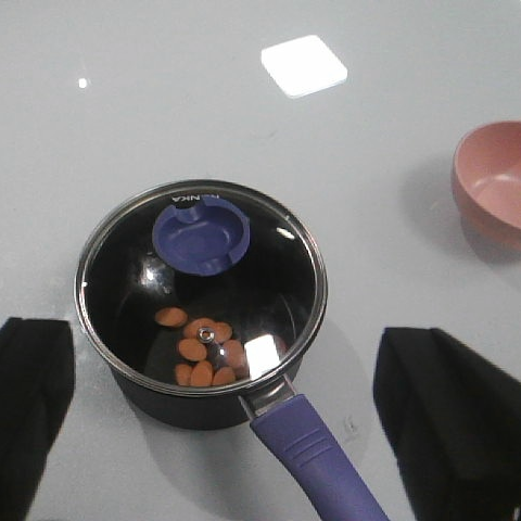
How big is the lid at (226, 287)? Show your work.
Real size ~ 17.3 cm
Opposite edges: (76, 287), (326, 287)
Size in pixels = 326 - 76 = 250 px
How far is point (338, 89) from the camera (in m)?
0.632
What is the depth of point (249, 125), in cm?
59.6
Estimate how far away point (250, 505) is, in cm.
37.0
